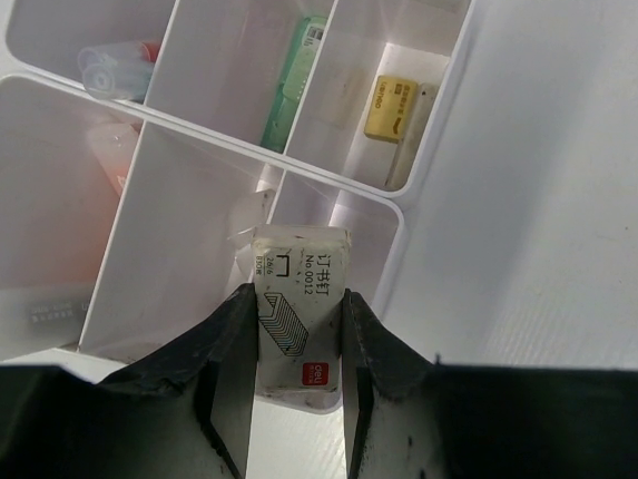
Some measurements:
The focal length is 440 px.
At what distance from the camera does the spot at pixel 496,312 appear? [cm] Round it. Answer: Around 23 cm.
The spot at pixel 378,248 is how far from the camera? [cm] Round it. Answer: Around 25 cm.
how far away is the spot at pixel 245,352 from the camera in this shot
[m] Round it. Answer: Around 0.12 m.
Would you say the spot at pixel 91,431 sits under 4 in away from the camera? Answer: Yes.
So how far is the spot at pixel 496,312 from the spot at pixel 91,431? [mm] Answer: Around 223 mm.
